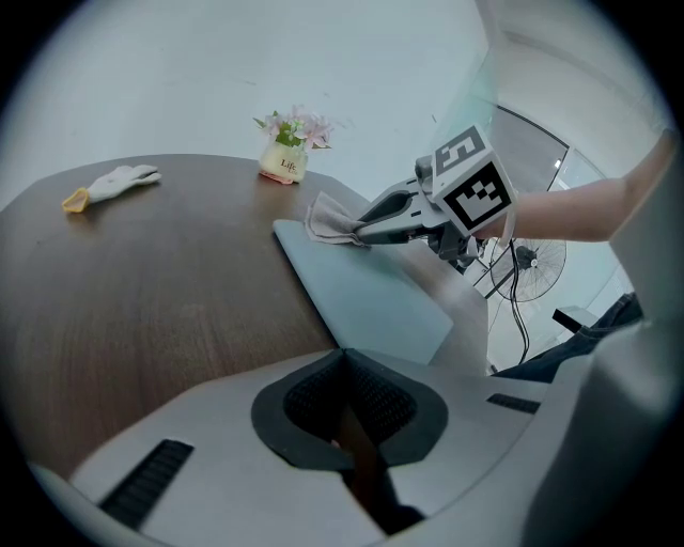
What's the distance from my viewpoint to the surface at 311,344?
a. 2.8 in b. 4.5 in
b
Between the surface at 462,357 and the surface at 331,306, which is further from where the shot was taken?
a. the surface at 331,306 b. the surface at 462,357
b
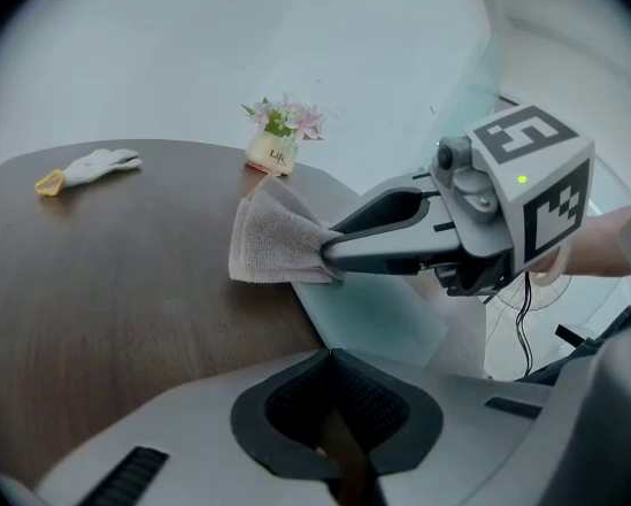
What's the distance from my viewpoint to the surface at 451,260?
a. 7.7 in b. 4.0 in
b
